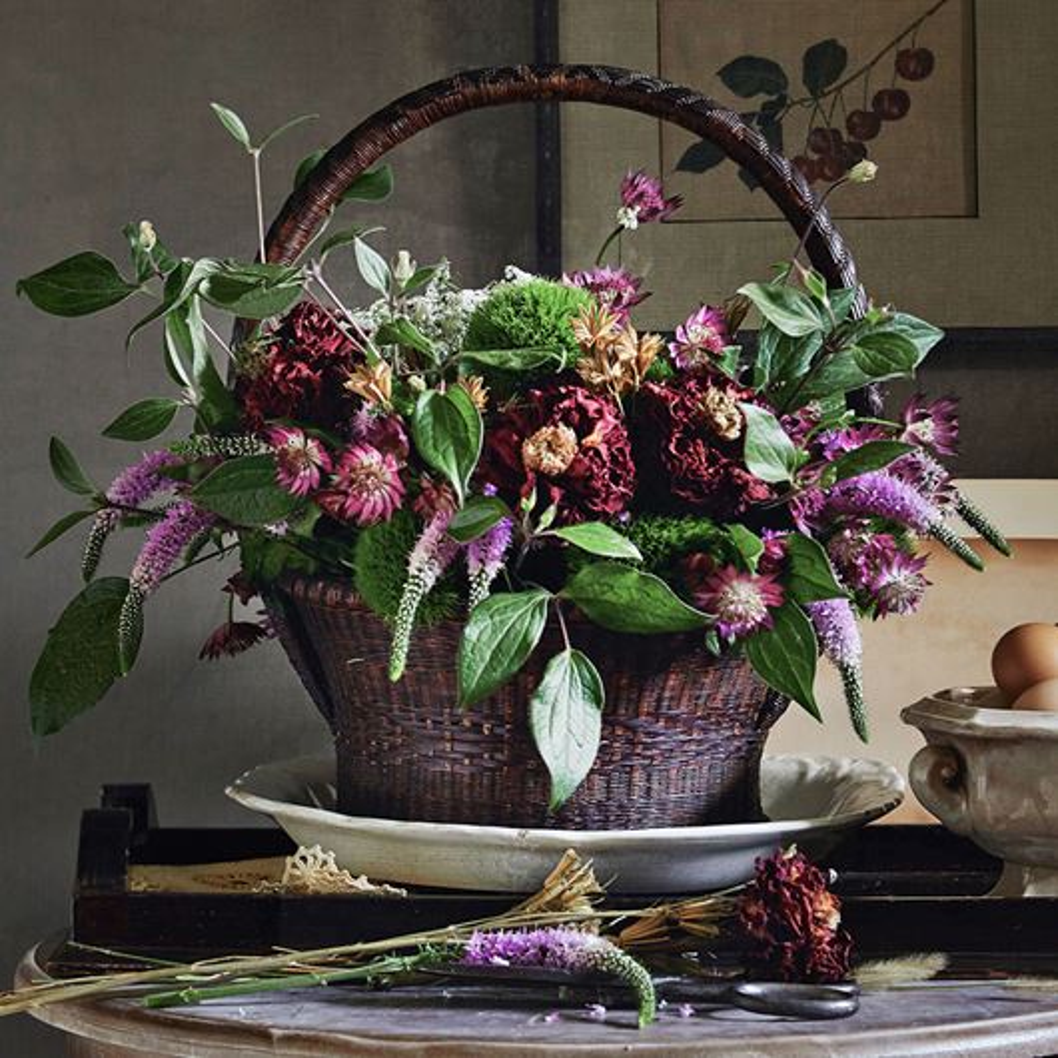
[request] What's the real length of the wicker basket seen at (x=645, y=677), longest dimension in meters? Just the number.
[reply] 0.41
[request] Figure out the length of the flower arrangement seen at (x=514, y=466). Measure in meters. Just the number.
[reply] 0.50
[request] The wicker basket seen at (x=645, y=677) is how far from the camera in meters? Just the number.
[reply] 1.41
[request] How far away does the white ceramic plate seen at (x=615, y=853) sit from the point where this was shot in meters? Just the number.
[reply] 1.40
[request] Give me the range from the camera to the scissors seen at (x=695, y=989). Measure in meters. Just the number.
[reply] 1.32
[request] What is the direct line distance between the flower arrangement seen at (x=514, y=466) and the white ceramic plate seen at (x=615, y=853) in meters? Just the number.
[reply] 0.21
